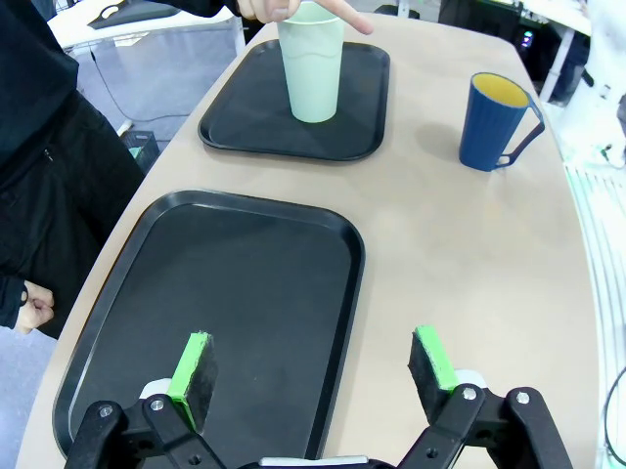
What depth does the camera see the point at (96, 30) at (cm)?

88.9

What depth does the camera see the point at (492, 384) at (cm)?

28.9

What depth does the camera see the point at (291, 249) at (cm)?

37.6

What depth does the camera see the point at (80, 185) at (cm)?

47.2

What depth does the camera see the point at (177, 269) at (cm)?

36.6

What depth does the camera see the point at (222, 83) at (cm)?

56.8

